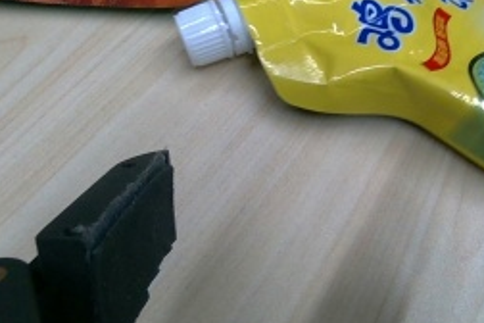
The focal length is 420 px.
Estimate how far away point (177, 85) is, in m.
0.148
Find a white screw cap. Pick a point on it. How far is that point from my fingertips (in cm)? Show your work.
Where the fingertips would meet: at (333, 175), depth ≈ 11.4 cm
White screw cap: at (214, 33), depth ≈ 14.6 cm
Ahead = object depth - fingertip depth = 14.6 - 11.4 = 3.2 cm
Right of the fingertips ≈ -3.9 cm
Down from the fingertips ≈ -4.8 cm
Total distance = sqrt(ahead^2 + right^2 + down^2) = sqrt(3.2^2 + (-3.9)^2 + (-4.8)^2) = 7.0 cm
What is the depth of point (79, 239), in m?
0.061
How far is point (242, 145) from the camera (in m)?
0.141
